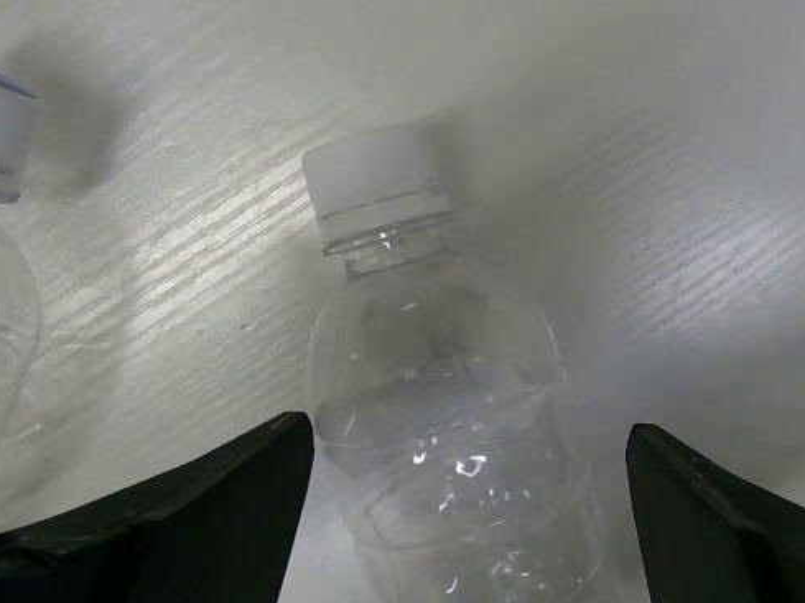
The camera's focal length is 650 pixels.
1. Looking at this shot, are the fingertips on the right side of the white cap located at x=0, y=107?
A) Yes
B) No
A
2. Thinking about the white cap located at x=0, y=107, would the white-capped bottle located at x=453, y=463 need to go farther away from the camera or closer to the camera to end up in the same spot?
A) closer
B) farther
A
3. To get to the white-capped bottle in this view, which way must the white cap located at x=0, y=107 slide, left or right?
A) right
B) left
A
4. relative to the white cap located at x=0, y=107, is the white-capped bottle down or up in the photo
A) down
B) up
A
